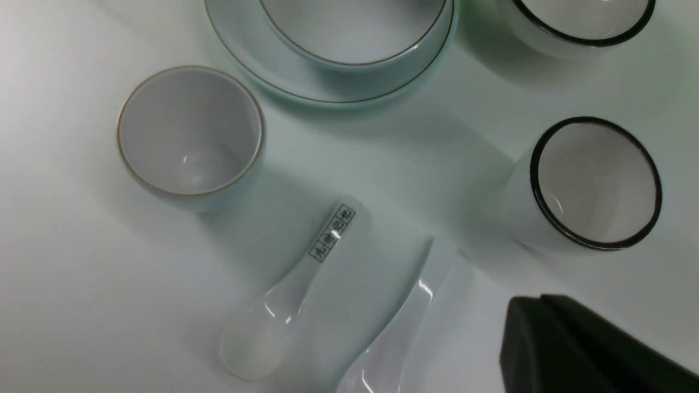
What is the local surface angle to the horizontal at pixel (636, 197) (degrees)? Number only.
49

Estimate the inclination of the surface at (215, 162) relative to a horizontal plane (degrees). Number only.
1

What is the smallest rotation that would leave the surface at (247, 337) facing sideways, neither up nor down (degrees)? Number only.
85

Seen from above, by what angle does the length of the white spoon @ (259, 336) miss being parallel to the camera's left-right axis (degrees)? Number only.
55

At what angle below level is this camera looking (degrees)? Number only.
72

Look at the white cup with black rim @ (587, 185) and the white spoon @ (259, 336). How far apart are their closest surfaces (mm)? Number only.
84

